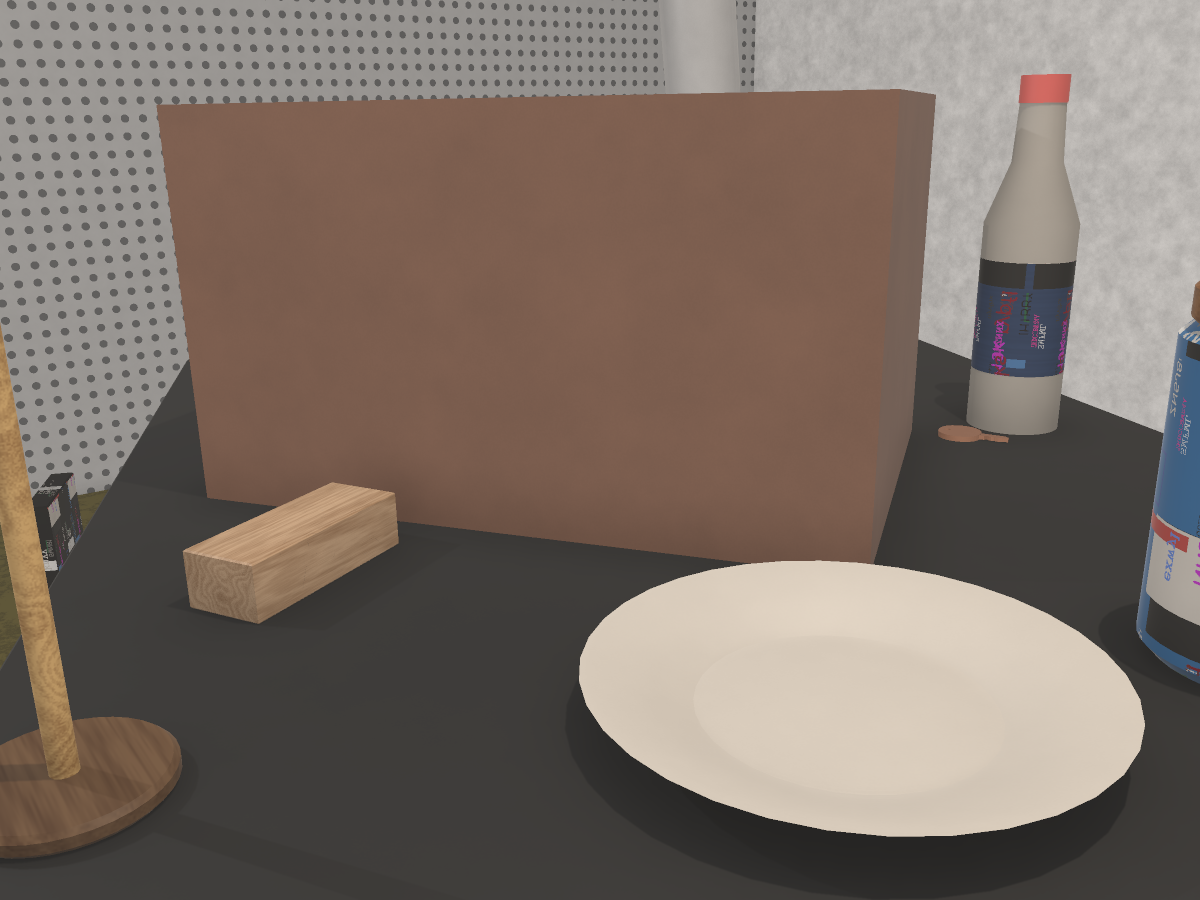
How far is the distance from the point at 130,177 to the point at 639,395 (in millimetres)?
3292

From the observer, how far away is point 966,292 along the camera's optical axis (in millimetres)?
3965

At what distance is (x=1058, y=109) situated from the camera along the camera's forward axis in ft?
2.260

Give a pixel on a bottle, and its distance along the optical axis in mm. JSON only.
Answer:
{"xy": [1026, 273], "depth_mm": 705}

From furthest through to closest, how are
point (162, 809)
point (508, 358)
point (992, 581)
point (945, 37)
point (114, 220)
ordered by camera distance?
point (945, 37), point (114, 220), point (508, 358), point (992, 581), point (162, 809)

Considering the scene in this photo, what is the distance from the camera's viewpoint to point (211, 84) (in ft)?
11.256

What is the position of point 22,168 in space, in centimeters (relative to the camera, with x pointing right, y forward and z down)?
(-169.2, 319.1, -82.5)

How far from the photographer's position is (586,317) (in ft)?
1.728

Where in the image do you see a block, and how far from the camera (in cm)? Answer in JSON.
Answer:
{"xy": [290, 551], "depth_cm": 49.1}

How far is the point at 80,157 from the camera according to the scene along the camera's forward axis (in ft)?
10.729

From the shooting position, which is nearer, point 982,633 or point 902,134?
point 982,633

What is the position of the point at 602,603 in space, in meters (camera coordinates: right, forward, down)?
(0.001, 0.494, 0.070)

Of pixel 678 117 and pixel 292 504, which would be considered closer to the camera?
pixel 678 117

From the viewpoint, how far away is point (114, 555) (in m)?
0.557

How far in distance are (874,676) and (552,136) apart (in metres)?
0.280

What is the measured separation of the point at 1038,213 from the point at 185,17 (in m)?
3.287

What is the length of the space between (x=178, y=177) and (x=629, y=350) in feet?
0.870

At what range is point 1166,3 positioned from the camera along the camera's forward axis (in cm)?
320.7

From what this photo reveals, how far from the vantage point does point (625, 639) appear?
1.393ft
